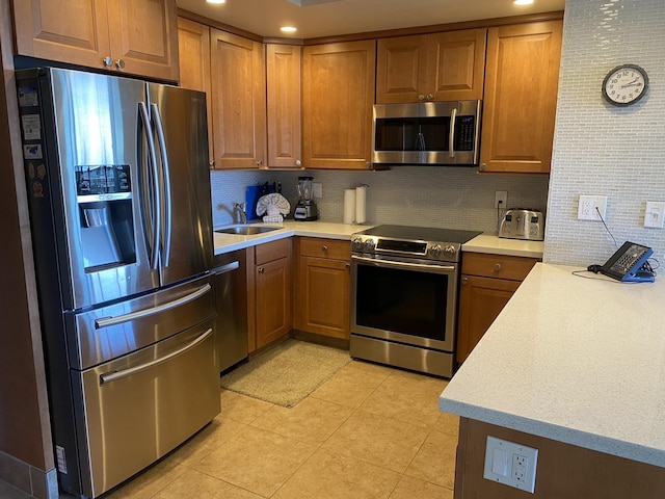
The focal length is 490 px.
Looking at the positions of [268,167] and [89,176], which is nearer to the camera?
[89,176]

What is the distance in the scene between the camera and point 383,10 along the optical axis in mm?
2850

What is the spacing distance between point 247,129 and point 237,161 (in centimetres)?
25

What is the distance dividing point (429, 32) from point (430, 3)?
16.1 inches

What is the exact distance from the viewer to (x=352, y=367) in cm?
334

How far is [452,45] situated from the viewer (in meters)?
3.07

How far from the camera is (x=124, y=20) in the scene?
209 centimetres

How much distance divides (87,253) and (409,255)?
6.15 ft

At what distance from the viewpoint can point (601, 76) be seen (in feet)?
7.18

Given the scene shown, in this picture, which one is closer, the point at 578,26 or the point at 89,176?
the point at 89,176

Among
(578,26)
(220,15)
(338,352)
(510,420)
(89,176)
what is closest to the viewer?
(510,420)

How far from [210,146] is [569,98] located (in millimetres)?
2025

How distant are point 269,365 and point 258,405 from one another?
0.54 metres

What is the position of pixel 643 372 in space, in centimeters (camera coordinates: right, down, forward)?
(78, 31, 124)

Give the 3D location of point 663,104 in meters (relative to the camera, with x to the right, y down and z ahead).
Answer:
(1.40, -0.61, 2.09)

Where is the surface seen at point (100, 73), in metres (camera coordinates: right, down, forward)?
(-1.00, -0.76, 2.12)

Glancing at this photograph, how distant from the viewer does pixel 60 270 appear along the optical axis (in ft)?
5.86

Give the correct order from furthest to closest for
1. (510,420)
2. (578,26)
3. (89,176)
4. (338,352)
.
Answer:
1. (338,352)
2. (578,26)
3. (89,176)
4. (510,420)

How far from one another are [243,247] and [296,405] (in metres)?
0.99

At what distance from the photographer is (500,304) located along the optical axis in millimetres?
2955

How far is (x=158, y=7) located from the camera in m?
2.24

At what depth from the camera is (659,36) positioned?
2051 mm
